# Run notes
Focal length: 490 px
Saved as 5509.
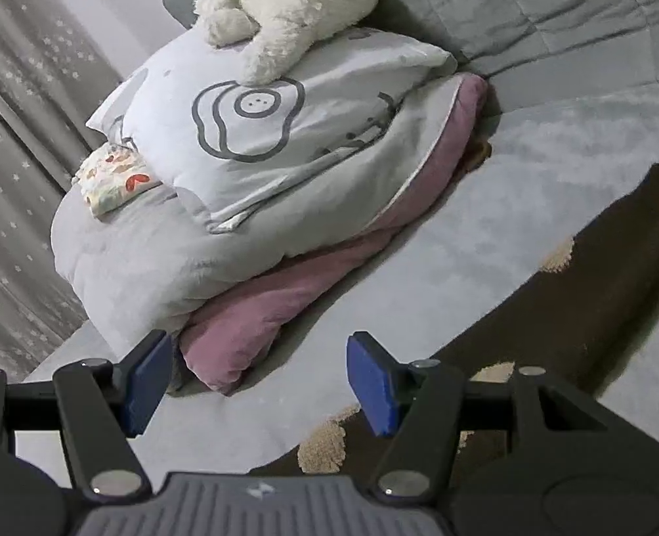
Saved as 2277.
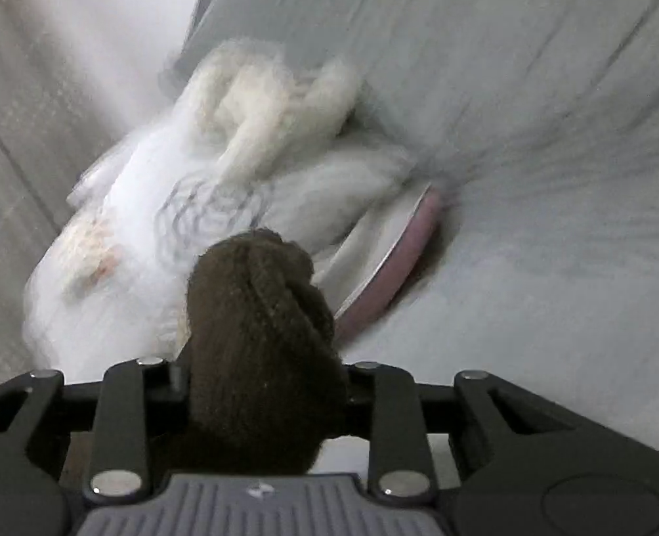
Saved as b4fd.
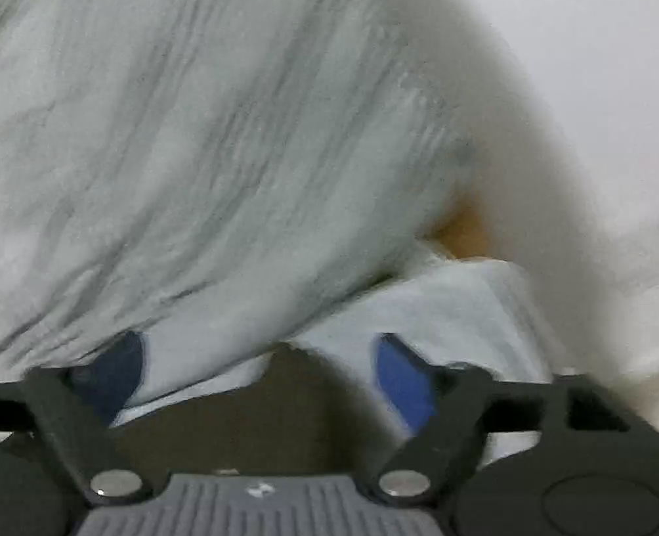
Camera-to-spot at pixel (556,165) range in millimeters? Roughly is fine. It's 358 millimeters away.
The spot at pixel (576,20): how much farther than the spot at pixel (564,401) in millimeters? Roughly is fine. Around 214 millimeters deeper.
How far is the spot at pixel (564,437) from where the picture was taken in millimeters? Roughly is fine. The depth is 68 millimeters.
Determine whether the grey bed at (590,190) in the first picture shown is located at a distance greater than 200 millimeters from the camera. Yes
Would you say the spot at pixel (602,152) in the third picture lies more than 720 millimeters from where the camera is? No
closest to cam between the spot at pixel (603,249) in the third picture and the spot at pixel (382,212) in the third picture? Looks like the spot at pixel (382,212) in the third picture.
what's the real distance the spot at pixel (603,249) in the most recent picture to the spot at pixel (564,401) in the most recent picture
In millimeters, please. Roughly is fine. Estimated: 359 millimeters.
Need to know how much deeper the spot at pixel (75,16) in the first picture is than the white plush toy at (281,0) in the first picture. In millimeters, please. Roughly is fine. It's 1534 millimeters deeper.
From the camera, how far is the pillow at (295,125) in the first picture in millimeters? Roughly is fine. Maybe 552 millimeters.
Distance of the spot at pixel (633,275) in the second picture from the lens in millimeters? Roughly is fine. 362 millimeters.
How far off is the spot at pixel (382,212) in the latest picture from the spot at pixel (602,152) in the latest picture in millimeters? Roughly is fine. Around 201 millimeters.
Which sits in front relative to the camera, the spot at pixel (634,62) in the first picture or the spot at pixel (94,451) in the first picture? Should be the spot at pixel (94,451) in the first picture.
